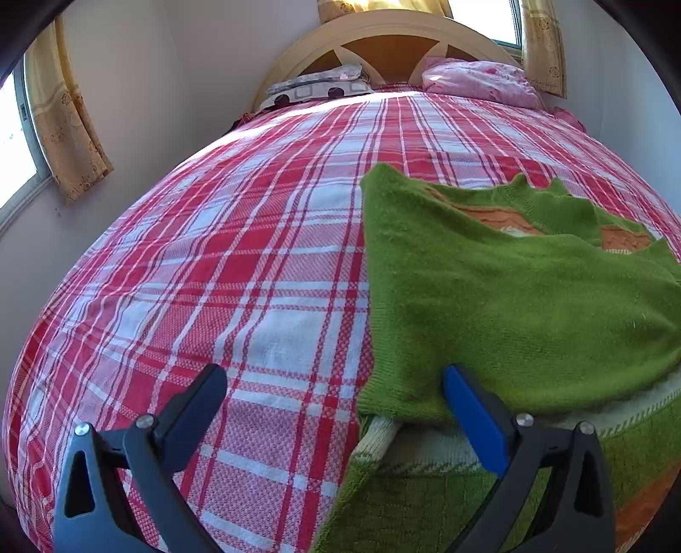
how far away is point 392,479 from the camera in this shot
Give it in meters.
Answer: Point 392,479 sits about 0.089 meters away.
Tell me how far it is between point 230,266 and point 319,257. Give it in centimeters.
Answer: Roughly 7.7 centimeters in a straight line.
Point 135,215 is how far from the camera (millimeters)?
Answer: 411 millimeters.
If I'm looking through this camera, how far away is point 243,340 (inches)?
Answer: About 6.0 inches from the camera.
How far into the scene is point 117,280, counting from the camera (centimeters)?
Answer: Looks like 24.7 centimeters.
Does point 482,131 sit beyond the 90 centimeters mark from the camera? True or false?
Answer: False.
